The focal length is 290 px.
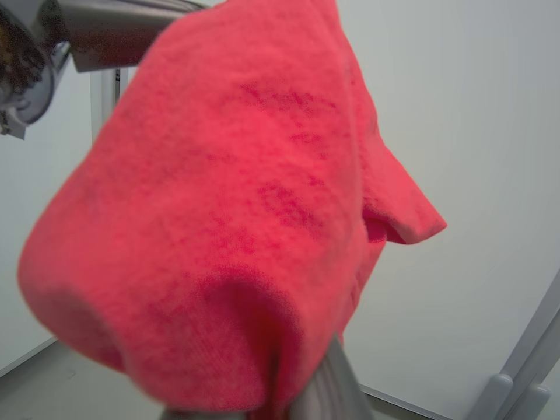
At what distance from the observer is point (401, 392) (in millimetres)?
659

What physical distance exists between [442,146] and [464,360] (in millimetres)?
437

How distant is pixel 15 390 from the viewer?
1.778 ft

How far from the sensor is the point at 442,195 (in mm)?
540

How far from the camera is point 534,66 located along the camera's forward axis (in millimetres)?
454

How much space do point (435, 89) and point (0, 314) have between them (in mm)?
890

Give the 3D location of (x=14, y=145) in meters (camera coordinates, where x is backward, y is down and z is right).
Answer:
(-0.440, -0.111, -0.455)

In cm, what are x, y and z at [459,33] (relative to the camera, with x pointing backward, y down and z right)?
(-46.5, -28.3, 28.7)

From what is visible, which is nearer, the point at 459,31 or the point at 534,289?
the point at 459,31

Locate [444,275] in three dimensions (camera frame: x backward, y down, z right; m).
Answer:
(-0.572, 0.126, 0.316)

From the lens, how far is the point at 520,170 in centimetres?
49.7

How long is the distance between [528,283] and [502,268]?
0.05 meters

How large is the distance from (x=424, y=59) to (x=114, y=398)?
2.977 feet

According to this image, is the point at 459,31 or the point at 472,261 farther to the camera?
the point at 472,261

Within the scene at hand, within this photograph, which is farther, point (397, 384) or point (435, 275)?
point (397, 384)

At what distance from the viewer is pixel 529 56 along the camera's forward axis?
45.1 cm

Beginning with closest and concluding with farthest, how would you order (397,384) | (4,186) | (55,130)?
(4,186) < (55,130) < (397,384)

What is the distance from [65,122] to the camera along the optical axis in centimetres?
51.4

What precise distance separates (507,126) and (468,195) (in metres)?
0.13

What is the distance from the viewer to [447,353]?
606mm

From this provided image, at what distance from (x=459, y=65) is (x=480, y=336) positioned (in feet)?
1.66

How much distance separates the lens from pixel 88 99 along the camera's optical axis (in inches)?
21.59

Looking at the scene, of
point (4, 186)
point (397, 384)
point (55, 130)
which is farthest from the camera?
point (397, 384)
